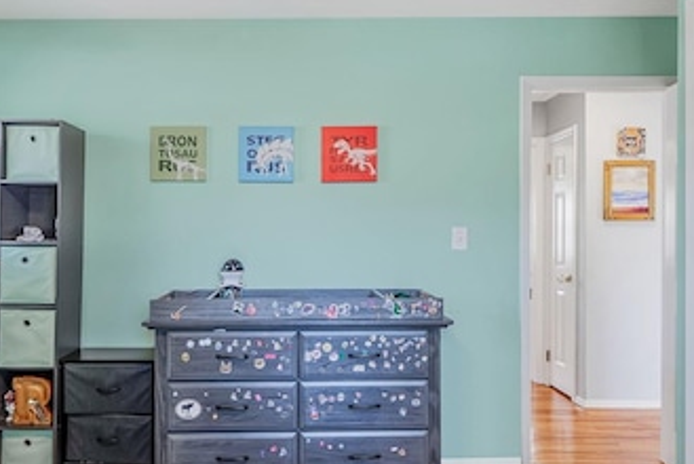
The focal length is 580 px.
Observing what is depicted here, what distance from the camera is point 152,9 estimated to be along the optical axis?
302cm

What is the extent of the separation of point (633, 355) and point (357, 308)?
275cm

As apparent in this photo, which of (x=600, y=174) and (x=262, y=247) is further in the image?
(x=600, y=174)

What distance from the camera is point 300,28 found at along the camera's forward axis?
3.22 meters

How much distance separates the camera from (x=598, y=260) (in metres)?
4.52

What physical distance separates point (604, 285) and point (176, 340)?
3.26m

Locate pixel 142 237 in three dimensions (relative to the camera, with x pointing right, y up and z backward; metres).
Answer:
(-1.14, -0.03, -3.14)

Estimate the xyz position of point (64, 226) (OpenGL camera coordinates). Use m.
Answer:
(-1.45, 0.03, -2.86)

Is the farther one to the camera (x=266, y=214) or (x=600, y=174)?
(x=600, y=174)

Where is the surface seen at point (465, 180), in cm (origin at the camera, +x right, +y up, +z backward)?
(63, 28, -329)

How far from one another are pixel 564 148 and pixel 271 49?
275 cm

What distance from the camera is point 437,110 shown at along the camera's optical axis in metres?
3.29

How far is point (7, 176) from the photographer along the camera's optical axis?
2806mm

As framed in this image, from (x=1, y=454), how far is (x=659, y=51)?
159 inches

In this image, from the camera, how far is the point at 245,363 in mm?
2680

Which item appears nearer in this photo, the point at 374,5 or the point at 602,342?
the point at 374,5

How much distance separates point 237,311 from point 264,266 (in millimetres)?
552

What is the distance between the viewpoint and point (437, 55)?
3285 mm

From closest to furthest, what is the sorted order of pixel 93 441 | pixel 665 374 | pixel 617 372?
1. pixel 93 441
2. pixel 665 374
3. pixel 617 372

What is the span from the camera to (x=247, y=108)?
319 cm

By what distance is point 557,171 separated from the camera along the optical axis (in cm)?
498

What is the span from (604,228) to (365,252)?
2214mm

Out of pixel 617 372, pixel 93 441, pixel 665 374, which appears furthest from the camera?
pixel 617 372
